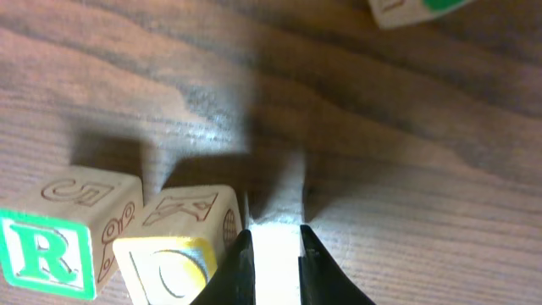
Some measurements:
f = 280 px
If the image is given a quarter turn clockwise, would the green block at (46, 255) end up below or above the cube at (170, 249)? Answer in JSON.

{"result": "above"}

If the green block at (46, 255) were turned to face toward the cube at (170, 249), which way would it face in the image, right or left? Answer in JSON.

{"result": "right"}

